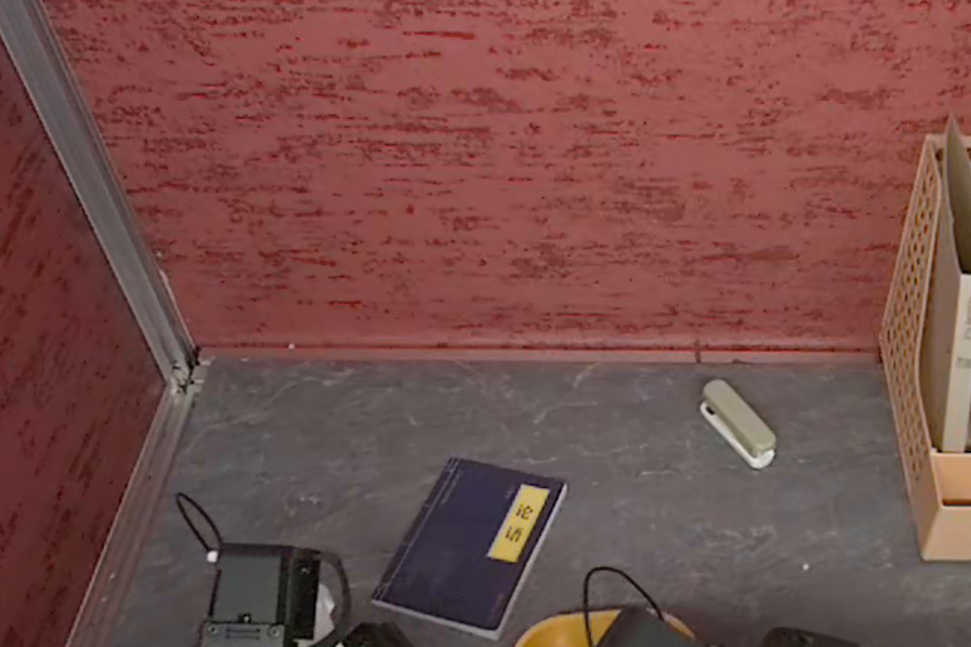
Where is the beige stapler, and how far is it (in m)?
(723, 408), 1.148 m
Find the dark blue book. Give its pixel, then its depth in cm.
(462, 563), 104.6 cm
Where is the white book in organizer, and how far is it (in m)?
(962, 273), 0.880 m
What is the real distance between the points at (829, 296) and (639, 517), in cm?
34.0
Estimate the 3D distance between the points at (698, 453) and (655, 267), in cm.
20.9
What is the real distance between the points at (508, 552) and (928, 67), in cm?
60.3
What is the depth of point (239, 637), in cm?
65.1
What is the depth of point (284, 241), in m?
1.146
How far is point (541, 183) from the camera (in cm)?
108.6
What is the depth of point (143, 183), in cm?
108.8
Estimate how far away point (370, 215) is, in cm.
112.2
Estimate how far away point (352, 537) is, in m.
1.070
